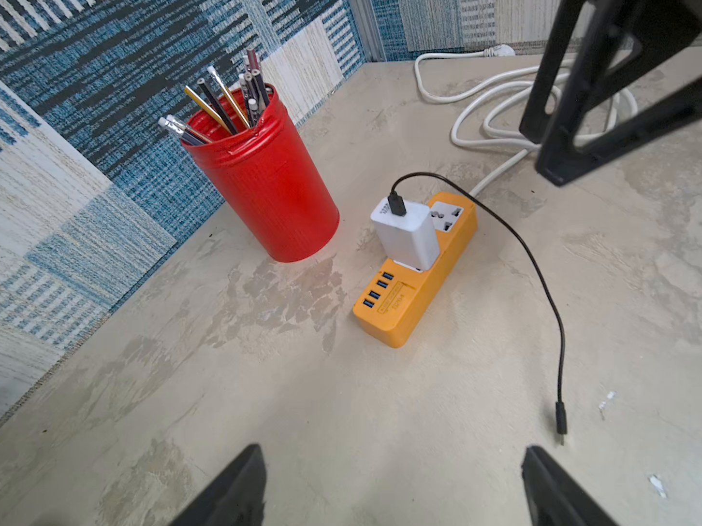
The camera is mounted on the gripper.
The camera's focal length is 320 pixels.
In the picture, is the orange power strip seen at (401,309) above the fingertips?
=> Yes.
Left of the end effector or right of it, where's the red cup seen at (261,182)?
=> left
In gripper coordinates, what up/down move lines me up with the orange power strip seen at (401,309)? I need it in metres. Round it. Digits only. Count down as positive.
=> 0.06
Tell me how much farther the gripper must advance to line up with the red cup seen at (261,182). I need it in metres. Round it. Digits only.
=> 0.27
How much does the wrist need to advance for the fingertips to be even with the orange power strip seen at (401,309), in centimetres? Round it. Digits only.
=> 18
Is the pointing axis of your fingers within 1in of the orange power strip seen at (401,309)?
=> No.
